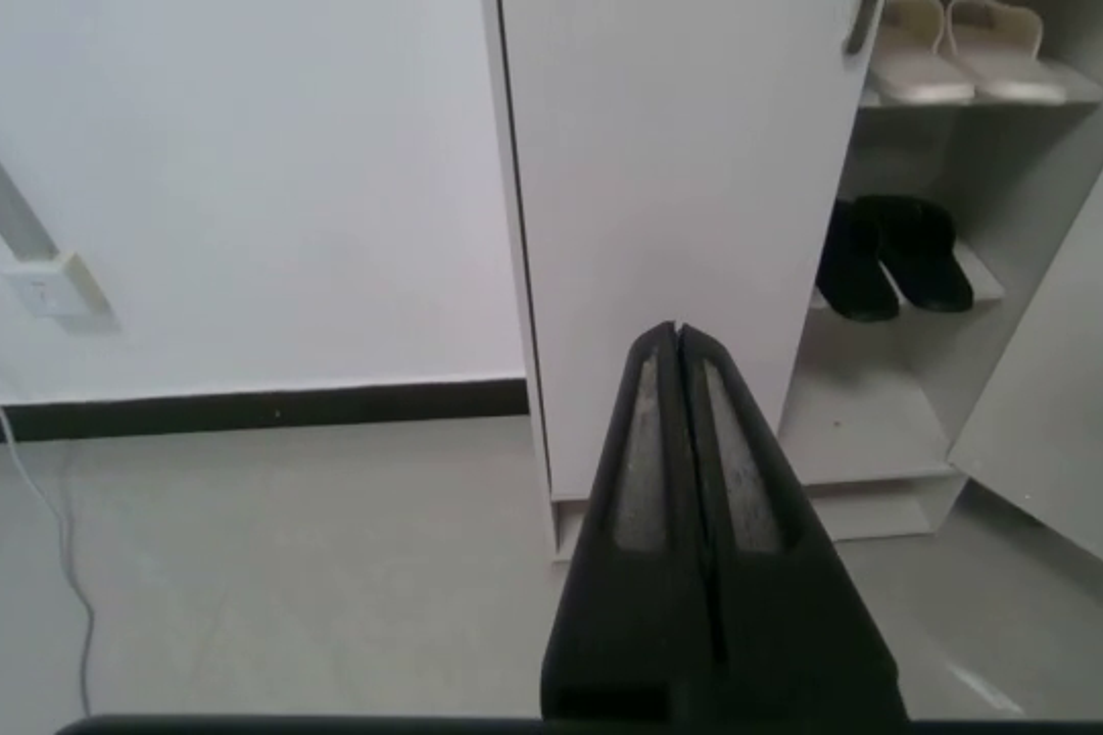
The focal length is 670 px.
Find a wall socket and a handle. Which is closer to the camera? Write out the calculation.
Wall socket: at (56, 286), depth ≈ 82.0 cm
Handle: at (854, 43), depth ≈ 45.0 cm
Comparison: 45.0 < 82.0
Closer: handle
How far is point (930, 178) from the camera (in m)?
0.866
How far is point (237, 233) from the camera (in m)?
0.820
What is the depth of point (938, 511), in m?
0.907
